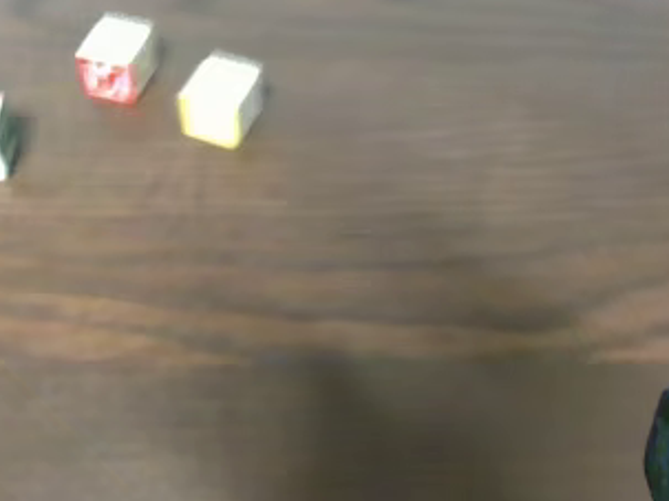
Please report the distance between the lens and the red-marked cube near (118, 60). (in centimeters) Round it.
37 centimeters from the camera.
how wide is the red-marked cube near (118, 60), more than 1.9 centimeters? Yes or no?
yes
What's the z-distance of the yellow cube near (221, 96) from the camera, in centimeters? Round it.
Estimated at 35 centimeters.
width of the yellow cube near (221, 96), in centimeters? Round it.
My estimate is 4 centimeters.
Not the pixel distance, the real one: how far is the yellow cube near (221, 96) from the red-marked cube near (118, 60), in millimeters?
Around 61 millimeters, point to point.
